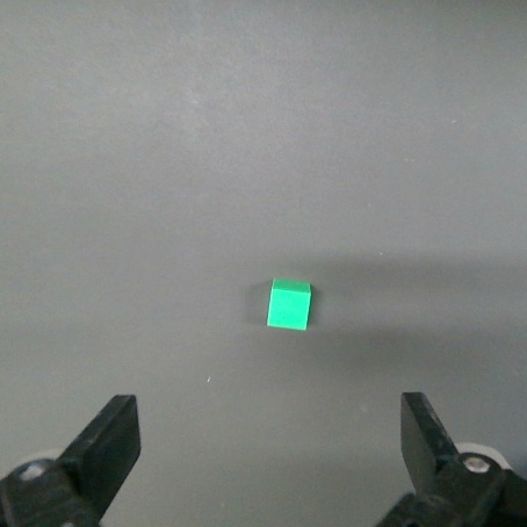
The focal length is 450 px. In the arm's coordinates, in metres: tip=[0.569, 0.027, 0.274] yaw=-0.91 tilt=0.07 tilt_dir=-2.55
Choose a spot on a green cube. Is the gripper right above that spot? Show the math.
Green cube: at (289, 295)
Spot straight below the gripper: (290, 273)
Gap right in the picture ≈ 0.001 m
Gap up in the picture ≈ -0.012 m
Picture right, in the arm's axes = (cos(yaw), sin(yaw)) = (cos(-0.91), sin(-0.91)) = (0.614, -0.790)
Picture up, in the arm's axes = (-sin(yaw), cos(yaw)) = (0.790, 0.614)
Move = gap right × picture right + gap up × picture up = 0.001 × (0.614, -0.790) + (-0.012) × (0.790, 0.614) = (-0.009, -0.008) m
New position = tip + move = (0.569, 0.027) + (-0.009, -0.008) = (0.560, 0.019) m
Length of the move = √((-0.009)² + (-0.008)²) = 0.012 m
Lined up (within 0.02 m)? 0.012 < 0.02, so yes
